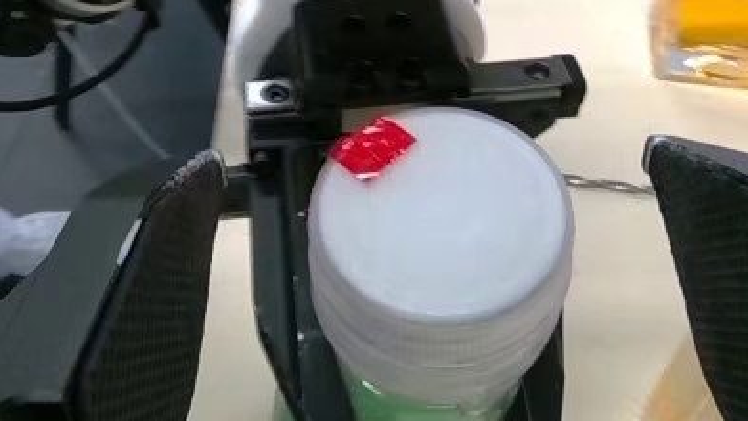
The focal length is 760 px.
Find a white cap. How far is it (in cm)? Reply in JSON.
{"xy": [439, 257], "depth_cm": 9.1}
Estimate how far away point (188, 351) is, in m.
0.093
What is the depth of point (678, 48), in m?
0.407
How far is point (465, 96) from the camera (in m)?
0.159
